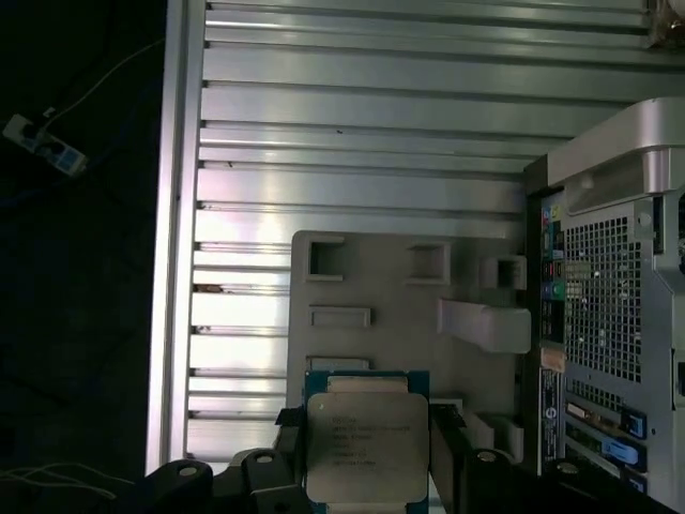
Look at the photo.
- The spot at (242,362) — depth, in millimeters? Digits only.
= 401
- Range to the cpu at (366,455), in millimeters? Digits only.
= 143
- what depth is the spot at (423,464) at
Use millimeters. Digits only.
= 143
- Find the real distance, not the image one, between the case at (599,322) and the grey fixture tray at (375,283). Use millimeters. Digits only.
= 186
